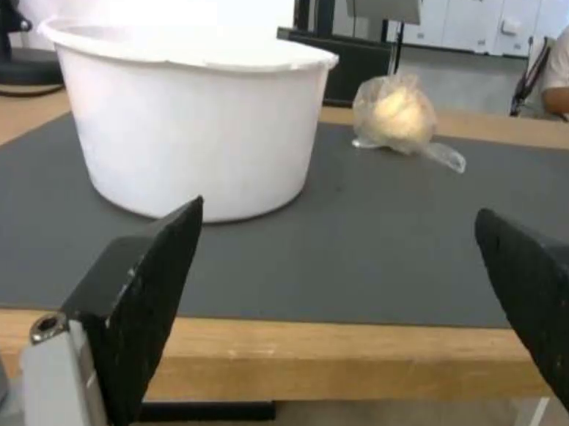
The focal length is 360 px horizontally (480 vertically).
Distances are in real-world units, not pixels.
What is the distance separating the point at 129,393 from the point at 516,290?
10.8 cm

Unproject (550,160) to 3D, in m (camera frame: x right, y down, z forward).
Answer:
(0.397, -0.059, 0.500)

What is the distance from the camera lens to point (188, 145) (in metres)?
0.227

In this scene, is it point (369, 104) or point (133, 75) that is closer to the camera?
point (133, 75)

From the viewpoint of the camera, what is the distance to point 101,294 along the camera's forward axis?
85 mm

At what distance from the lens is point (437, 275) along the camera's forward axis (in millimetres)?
236

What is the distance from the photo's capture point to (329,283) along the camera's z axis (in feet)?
0.726

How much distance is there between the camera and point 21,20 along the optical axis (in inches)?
22.48

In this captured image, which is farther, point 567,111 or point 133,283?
point 567,111

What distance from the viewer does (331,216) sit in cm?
29.3

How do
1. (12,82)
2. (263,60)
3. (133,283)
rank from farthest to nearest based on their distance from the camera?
1. (12,82)
2. (263,60)
3. (133,283)

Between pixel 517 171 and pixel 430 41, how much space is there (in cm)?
255.7

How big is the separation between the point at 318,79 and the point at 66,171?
0.718 feet

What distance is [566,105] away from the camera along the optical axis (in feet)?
5.550

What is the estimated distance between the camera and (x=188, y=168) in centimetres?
23.5

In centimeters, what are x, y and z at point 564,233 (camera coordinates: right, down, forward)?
(25.6, 1.4, 30.3)

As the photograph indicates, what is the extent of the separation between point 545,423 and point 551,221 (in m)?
1.195
